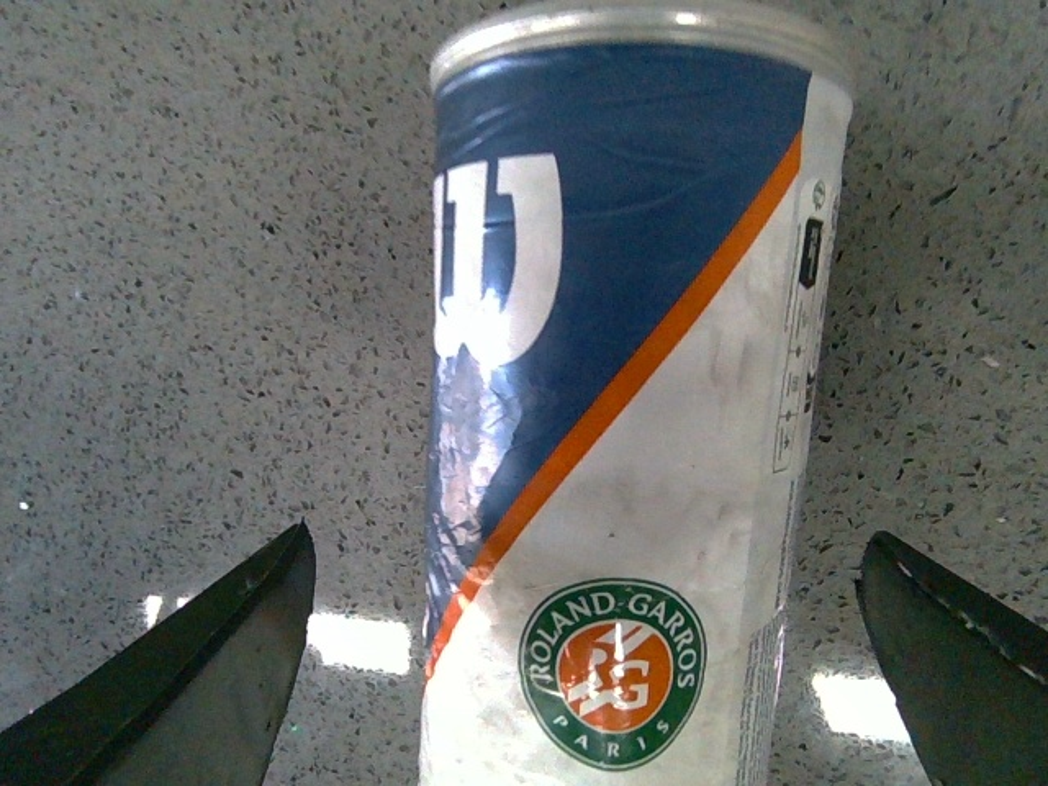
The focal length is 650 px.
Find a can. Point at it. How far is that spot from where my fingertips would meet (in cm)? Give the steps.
Where the fingertips would meet: pixel (575, 547), depth ~ 10.0 cm
Can: pixel (639, 180), depth ~ 8.5 cm
Forward = object depth - fingertip depth = 8.5 - 10.0 = -1.5 cm
Right of the fingertips ~ 0.7 cm
Down from the fingertips ~ -5.1 cm
Distance = sqrt(forward**2 + right**2 + down**2) = sqrt((-1.5)**2 + 0.7**2 + (-5.1)**2) = 5.4 cm
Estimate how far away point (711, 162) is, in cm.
8.5
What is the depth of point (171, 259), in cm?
18.9
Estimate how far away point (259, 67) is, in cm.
17.5
